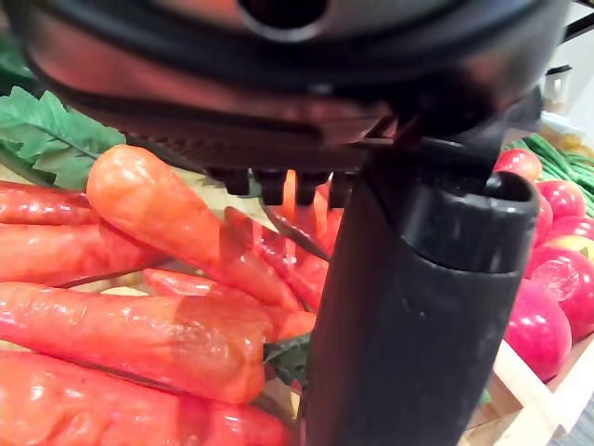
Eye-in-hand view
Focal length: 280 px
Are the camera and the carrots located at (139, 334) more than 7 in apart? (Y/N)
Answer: N.
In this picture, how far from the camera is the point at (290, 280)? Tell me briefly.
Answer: 6.8 in from the camera.
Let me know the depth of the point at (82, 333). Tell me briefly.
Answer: Maybe 4.4 in.
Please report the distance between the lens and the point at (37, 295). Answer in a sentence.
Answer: It's 4.6 in away.
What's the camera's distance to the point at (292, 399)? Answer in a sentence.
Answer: Its depth is about 5.2 in.
